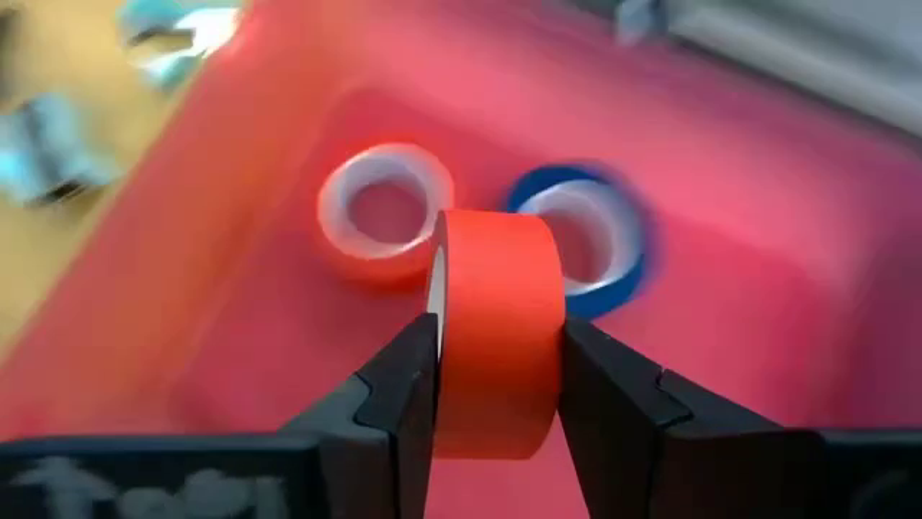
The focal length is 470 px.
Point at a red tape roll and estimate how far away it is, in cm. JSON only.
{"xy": [494, 276], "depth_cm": 9.8}
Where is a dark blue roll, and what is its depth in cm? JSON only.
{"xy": [565, 188], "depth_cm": 19.1}
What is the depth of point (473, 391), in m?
0.09
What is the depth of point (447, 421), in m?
0.10
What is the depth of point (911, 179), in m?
0.22
